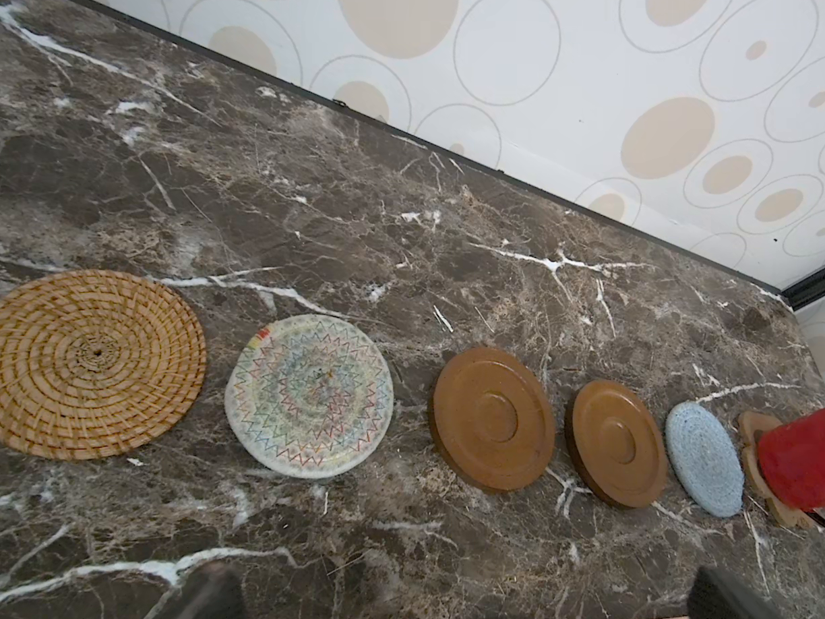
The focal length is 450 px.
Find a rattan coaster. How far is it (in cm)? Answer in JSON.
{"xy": [80, 365], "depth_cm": 24.6}
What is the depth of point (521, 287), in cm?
44.9
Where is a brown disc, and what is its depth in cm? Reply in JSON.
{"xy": [489, 408], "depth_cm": 36.1}
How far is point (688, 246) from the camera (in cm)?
68.7
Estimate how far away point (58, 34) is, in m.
0.33
